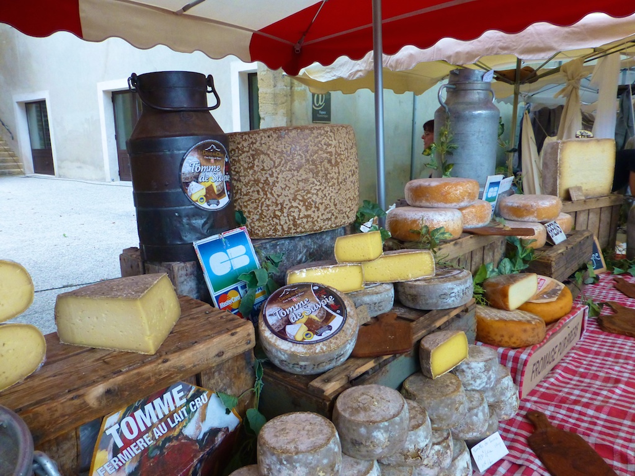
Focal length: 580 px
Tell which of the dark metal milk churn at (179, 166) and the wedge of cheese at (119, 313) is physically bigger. The dark metal milk churn
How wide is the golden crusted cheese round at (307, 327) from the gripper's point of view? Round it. 0.2 metres
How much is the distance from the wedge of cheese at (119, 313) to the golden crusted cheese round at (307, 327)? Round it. 0.4 metres
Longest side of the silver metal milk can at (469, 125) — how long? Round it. 0.5 metres
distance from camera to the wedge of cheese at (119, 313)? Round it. 1.1 metres
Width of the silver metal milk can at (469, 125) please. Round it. 0.3 metres
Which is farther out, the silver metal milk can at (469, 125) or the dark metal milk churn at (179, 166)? The silver metal milk can
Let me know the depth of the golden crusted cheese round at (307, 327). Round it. 1.3 metres
